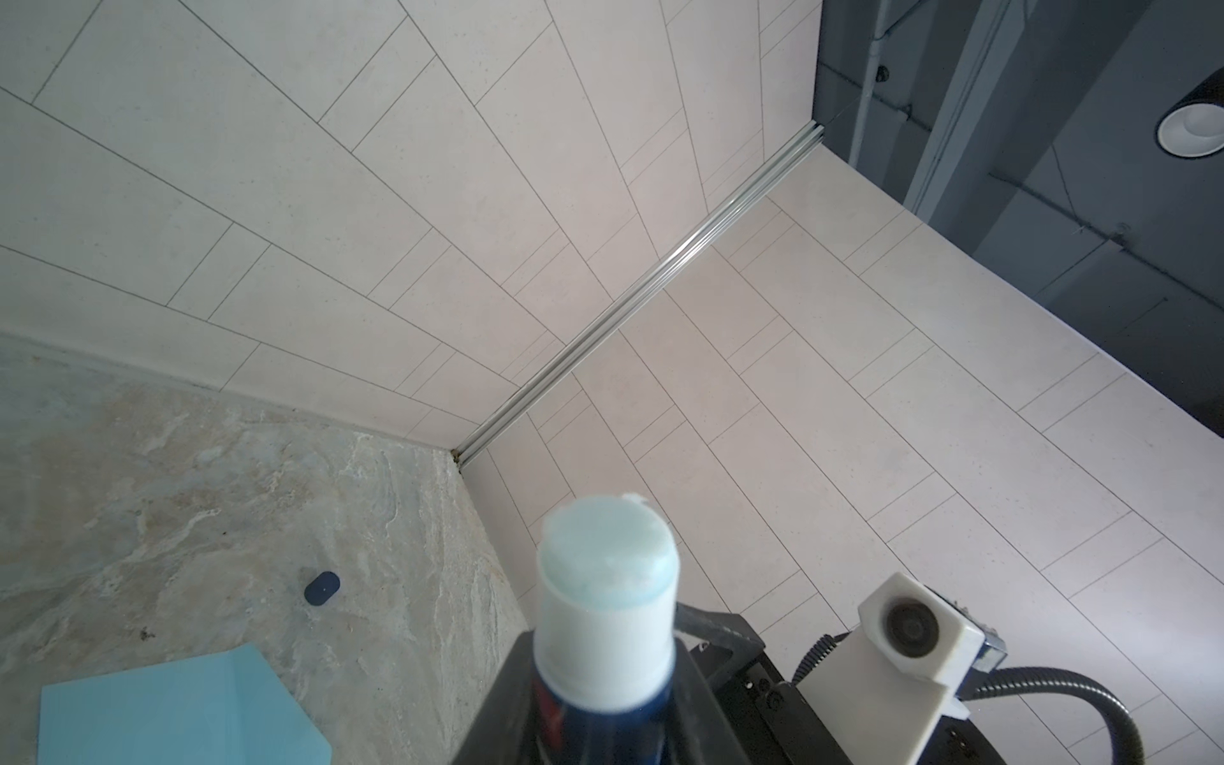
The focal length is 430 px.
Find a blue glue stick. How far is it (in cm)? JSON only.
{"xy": [605, 559], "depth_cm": 6.6}
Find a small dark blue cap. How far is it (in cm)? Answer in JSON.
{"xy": [325, 585], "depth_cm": 46.9}
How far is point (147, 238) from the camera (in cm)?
42.2
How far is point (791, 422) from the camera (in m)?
0.742
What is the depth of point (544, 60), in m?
0.498
